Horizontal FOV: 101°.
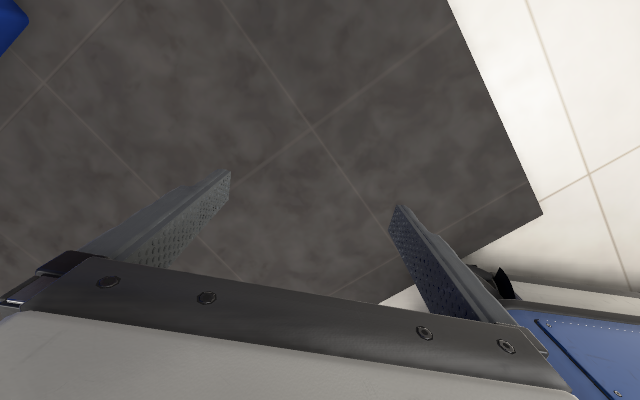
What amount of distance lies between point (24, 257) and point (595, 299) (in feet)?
2.914

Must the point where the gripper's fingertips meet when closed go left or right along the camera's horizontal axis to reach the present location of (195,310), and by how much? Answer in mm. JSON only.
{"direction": "left", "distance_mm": 24}

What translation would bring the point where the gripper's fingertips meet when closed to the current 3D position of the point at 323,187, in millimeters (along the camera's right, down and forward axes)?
(11, -20, 191)

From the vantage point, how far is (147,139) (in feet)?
1.224

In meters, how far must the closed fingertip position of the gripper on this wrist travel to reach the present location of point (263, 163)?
0.201

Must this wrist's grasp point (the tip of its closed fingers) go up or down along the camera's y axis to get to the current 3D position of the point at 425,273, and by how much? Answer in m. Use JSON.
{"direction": "down", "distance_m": 0.039}

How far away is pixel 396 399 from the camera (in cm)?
5.3

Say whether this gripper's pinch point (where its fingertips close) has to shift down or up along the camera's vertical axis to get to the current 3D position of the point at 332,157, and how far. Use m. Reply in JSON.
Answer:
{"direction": "up", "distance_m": 0.063}

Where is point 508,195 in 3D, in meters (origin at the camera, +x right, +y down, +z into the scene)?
(0.288, -0.007, 0.405)

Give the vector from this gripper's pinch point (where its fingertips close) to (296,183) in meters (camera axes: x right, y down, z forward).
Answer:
(-0.030, -0.026, 0.189)

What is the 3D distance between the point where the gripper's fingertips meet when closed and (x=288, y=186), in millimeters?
196

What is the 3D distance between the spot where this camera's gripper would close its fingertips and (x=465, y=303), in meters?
0.125

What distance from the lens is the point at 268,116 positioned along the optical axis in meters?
0.363

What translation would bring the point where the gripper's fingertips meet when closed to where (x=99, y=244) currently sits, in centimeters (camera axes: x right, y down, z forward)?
(-7.2, 1.4, -11.5)

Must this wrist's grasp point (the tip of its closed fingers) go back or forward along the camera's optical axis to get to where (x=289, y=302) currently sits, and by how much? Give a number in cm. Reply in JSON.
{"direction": "back", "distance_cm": 13.6}

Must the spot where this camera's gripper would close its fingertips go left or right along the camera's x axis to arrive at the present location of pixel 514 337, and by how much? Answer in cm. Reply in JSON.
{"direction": "right", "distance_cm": 6.3}

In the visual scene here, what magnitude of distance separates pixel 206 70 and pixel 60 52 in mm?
181

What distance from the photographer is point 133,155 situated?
15.00 inches

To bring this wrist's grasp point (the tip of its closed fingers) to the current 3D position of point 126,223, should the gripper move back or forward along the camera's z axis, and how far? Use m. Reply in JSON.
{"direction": "back", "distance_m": 0.100}

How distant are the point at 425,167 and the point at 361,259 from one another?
179 mm
